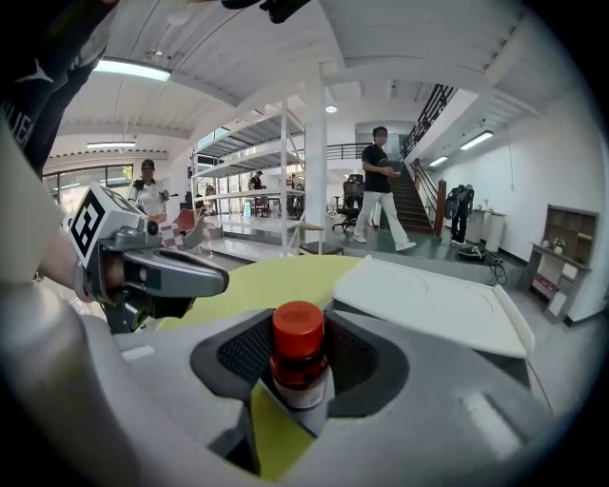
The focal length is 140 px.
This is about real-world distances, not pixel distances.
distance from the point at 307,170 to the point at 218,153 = 1.88 meters
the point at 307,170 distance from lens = 1.71 meters
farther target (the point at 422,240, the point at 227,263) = the point at 422,240
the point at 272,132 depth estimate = 1.68 meters
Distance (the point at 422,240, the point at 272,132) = 3.11 meters
